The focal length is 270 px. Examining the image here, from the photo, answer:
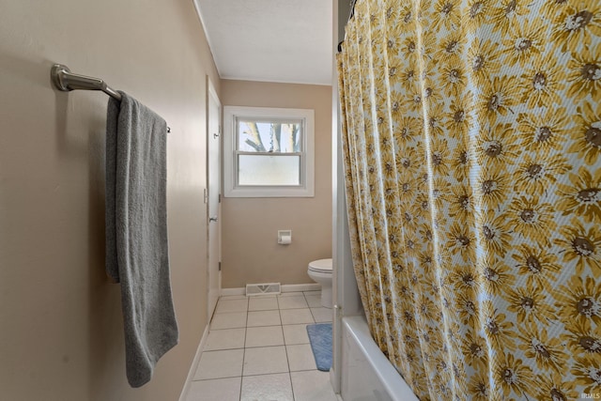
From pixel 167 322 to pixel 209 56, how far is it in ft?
7.39

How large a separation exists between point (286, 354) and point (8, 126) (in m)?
1.99

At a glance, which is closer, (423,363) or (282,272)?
(423,363)

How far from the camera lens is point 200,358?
1903mm

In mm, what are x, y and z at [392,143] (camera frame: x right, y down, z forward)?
(289, -179, 847)

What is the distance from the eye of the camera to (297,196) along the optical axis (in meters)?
3.11

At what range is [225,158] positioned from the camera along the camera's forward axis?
9.75 ft

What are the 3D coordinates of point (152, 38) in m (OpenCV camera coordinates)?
(-0.60, -0.66, 1.11)

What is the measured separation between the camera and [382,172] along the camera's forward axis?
933 mm

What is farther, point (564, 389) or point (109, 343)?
point (109, 343)

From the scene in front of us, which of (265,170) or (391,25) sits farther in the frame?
(265,170)

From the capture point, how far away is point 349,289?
1.46 meters

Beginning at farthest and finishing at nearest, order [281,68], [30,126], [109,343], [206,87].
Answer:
[281,68] > [206,87] > [109,343] > [30,126]

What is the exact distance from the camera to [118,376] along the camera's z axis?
83 cm

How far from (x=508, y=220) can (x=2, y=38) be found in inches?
36.0

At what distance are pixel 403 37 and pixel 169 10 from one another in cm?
115

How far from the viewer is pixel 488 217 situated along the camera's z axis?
51 centimetres

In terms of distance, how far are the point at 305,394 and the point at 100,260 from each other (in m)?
1.43

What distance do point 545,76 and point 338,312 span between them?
136 cm

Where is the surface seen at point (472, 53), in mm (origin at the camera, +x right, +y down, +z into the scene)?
(337, -289, 532)

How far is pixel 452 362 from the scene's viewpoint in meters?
0.64

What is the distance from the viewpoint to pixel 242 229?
3.03 meters

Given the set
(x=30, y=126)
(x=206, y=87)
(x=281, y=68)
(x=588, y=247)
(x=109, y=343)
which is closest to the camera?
(x=588, y=247)
